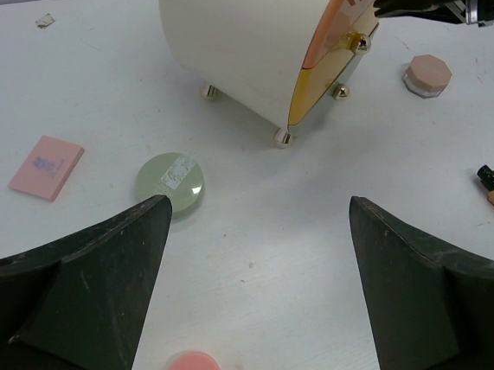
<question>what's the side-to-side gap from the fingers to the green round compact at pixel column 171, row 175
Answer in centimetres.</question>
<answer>10.9 left</answer>
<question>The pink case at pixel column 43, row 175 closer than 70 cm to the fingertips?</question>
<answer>Yes</answer>
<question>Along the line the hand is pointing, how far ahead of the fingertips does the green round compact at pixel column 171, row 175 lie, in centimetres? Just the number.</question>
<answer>15.7</answer>
